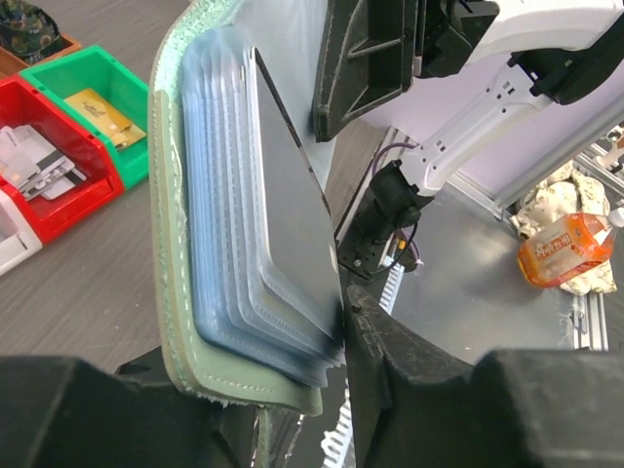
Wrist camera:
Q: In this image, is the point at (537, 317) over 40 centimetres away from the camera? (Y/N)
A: Y
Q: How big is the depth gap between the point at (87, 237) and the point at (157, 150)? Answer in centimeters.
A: 44.4 centimetres
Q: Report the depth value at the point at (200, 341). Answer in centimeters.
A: 6.3 centimetres
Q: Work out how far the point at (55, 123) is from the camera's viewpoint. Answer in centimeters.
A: 51.0 centimetres
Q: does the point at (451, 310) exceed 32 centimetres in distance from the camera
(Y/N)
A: Y
